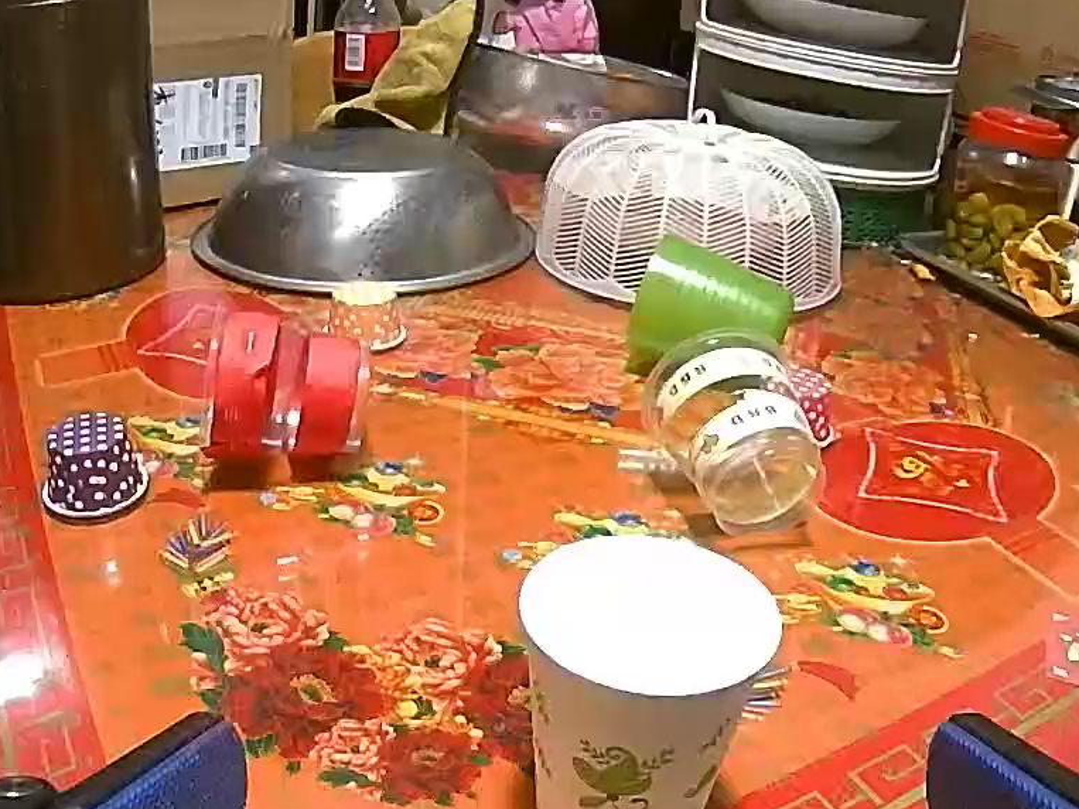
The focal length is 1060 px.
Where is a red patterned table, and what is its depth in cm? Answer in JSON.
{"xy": [953, 526], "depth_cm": 49.1}
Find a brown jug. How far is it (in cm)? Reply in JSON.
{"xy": [48, 102], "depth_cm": 57.4}
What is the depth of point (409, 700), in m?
0.357
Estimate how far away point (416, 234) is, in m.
0.689
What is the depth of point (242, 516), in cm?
44.1
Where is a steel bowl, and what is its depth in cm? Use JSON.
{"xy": [366, 215], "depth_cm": 67.9}
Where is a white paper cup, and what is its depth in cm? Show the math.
Pixel: (642, 696)
Edges: (531, 708), (752, 688)
Span in pixels = √((752 - 531)² + (708 - 688)²) = 222 px
Actual span ≈ 5.8 cm
Depth = focal length · actual span / span in pixels = 1060 · 5.8 / 222 = 27.7 cm
